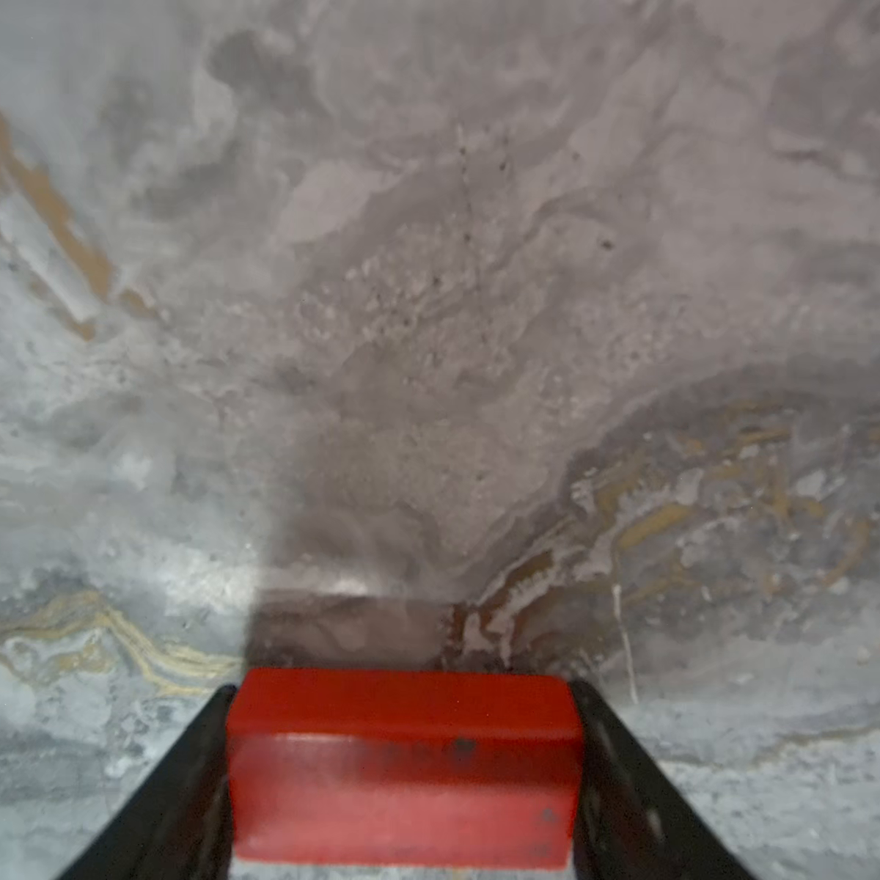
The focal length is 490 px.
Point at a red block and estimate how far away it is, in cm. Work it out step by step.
Pixel: (383, 768)
Endpoints: (228, 764), (580, 773)
Size in the image = √((580 − 228)² + (773 − 764)²) = 352 px
True size ≈ 5.8 cm
Depth = focal length × true size ÷ size in the image = 490 × 5.8 ÷ 352 = 8.1 cm
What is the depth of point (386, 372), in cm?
8.1
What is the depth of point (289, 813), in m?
0.08
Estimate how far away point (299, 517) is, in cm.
8.9
